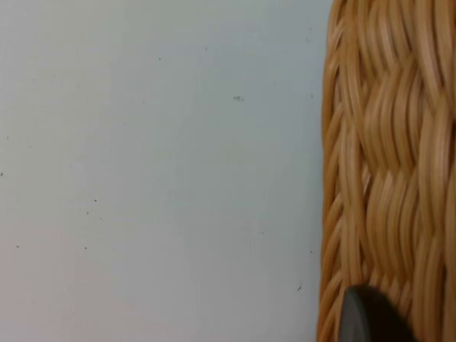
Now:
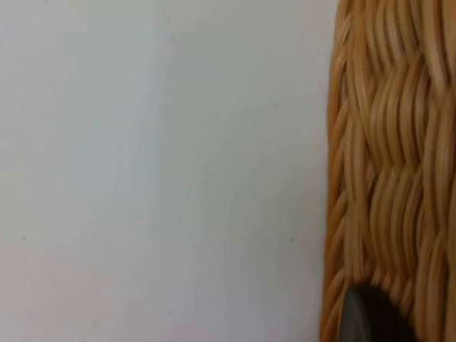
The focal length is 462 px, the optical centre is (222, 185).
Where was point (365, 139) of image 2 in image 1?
moved
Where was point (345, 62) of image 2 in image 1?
moved
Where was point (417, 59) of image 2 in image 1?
moved
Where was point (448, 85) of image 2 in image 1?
moved
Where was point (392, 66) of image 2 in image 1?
moved
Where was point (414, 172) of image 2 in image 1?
moved
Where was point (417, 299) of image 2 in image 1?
on the gripper
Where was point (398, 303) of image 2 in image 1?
on the gripper
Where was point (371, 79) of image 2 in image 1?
moved
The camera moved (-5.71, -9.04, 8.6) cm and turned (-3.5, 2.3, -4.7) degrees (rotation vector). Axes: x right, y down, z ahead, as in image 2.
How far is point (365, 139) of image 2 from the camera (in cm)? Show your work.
Same point in image 1: it moved, so can't triangulate
Depth ≈ 12.4 cm
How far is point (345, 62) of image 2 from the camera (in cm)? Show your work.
Same point in image 1: it moved, so can't triangulate
Depth ≈ 13.7 cm
